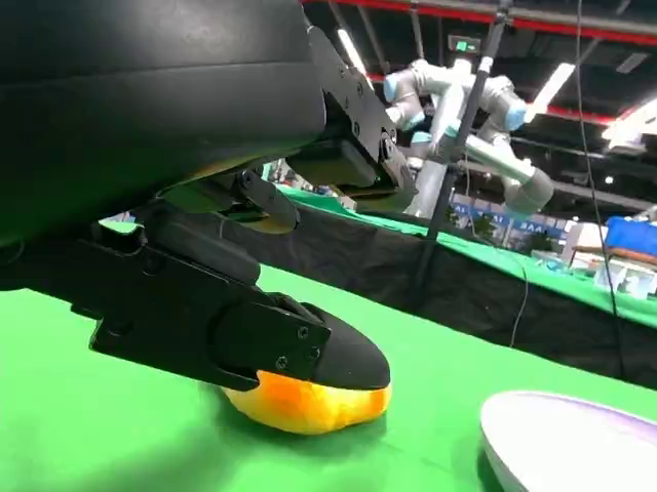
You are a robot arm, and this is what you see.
[request] Depth-wise, which is further back, point x=195, y=403 or point x=518, y=148? Tell me briefly.
[reply] Point x=518, y=148, I'd say.
[request] Depth-wise, which is further back, point x=296, y=473 or point x=537, y=375? Tell me briefly.
[reply] Point x=537, y=375, I'd say.
[request] Depth-wise, which is further back, point x=451, y=279 or point x=582, y=198? Tell me briefly.
[reply] Point x=582, y=198, I'd say.
[request] how far is it point x=296, y=473 to point x=582, y=198
Answer in cm. Tell me briefly.
[reply] About 634.9 cm apart.
[request] i need the depth for point x=322, y=222
Answer in cm. Tell me briefly.
[reply] 103.1 cm.
[request] distance point x=195, y=403 and point x=537, y=375
Answer in cm. Tell me briefly.
[reply] 35.0 cm or so.
[request] How far is point x=322, y=222 to point x=451, y=279 (cm)? Tell me briefly.
[reply] Just about 34.2 cm.
